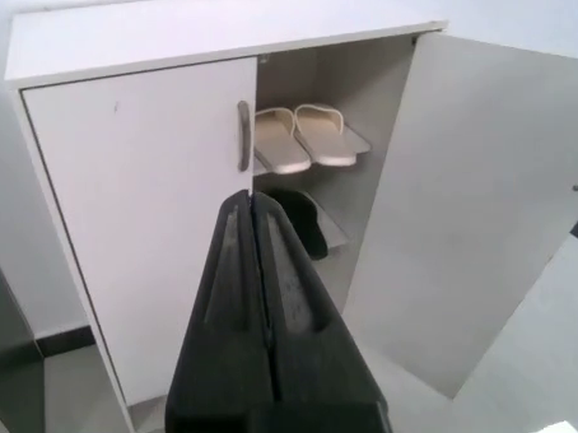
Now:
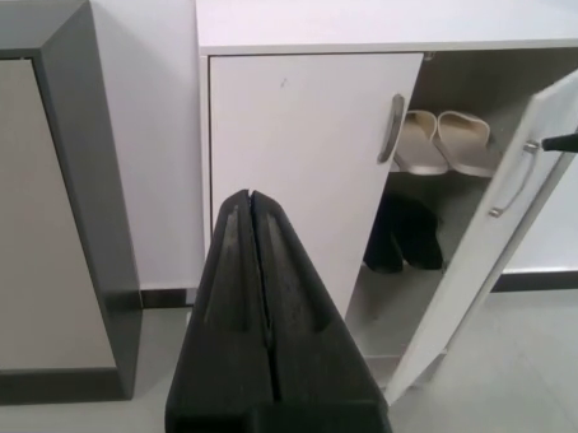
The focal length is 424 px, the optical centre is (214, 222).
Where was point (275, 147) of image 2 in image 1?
[126, 174]
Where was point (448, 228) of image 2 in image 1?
[328, 214]
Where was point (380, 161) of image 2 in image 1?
[240, 169]
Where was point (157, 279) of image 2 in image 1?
[53, 324]
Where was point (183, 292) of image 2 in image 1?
[88, 329]
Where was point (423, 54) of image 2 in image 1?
[256, 57]
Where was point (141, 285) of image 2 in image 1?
[36, 335]
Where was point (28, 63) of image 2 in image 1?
out of view
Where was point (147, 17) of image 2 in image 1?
out of view
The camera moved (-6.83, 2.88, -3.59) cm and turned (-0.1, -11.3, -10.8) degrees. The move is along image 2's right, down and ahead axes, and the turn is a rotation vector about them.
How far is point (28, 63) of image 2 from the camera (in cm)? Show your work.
Match in image 1: out of view, so can't triangulate
Depth ≈ 44.2 cm
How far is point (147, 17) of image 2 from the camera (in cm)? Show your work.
Match in image 1: out of view, so can't triangulate
Depth ≈ 66.9 cm
